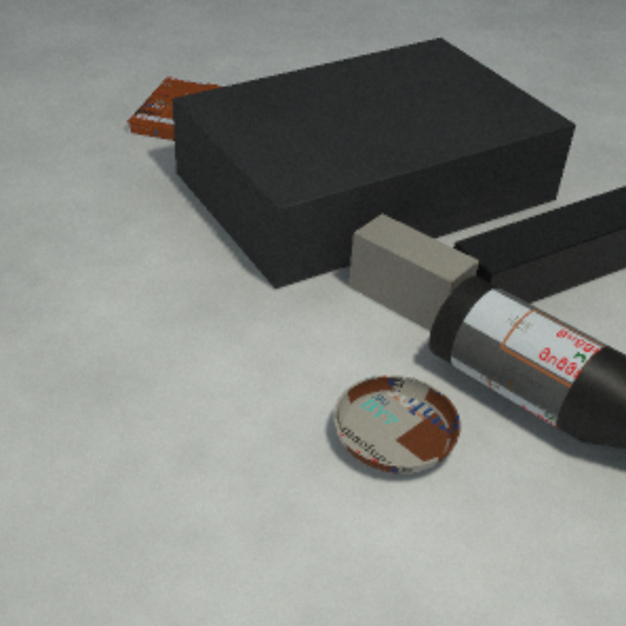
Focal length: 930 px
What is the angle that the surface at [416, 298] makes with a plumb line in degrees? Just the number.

0

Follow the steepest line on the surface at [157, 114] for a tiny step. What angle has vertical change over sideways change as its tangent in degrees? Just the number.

1

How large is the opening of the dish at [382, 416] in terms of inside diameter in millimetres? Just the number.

61

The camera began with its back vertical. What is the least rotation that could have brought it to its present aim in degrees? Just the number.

40

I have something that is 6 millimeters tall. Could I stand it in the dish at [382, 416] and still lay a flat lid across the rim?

yes

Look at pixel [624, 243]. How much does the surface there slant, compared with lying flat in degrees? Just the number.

90

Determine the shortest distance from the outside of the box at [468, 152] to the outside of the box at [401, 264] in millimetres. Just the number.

9

